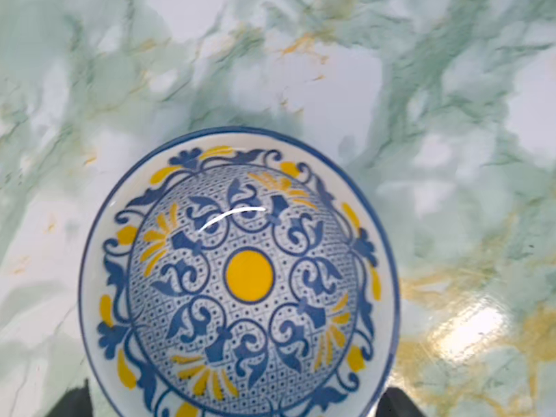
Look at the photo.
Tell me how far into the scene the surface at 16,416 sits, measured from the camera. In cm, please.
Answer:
approx. 23.4cm
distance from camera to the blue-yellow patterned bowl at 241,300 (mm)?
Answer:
approx. 220mm
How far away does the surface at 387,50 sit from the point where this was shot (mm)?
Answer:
approx. 226mm
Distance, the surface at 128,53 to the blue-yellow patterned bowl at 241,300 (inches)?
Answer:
approx. 5.2in
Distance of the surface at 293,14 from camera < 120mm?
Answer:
nope
